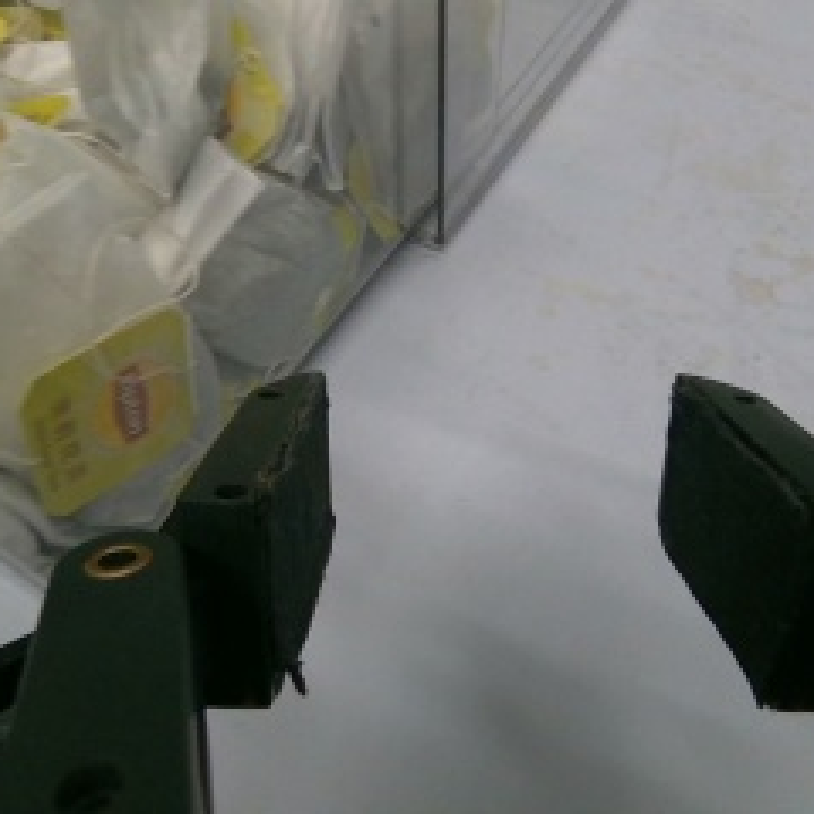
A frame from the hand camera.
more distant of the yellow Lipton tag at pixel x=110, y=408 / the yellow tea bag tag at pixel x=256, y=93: yellow tea bag tag
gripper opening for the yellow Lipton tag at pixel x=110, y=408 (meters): 0.029
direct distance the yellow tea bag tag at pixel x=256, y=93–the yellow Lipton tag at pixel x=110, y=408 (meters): 0.063
